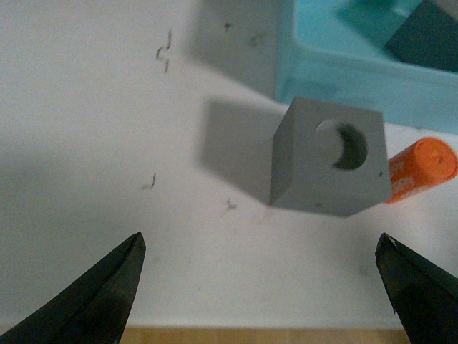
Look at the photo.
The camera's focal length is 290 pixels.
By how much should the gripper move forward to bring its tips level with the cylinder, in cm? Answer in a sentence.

The gripper's remaining advance to be level with the cylinder is 15.6cm.

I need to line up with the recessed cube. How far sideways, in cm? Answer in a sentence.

The lateral offset of the recessed cube from the gripper fingertips is 8.6cm right.

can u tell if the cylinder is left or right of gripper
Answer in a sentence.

With the gripper as reference, the cylinder sits to the right.

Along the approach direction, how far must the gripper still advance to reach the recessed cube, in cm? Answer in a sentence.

The remaining forward travel before the fingers are even with the recessed cube is 16.3cm.

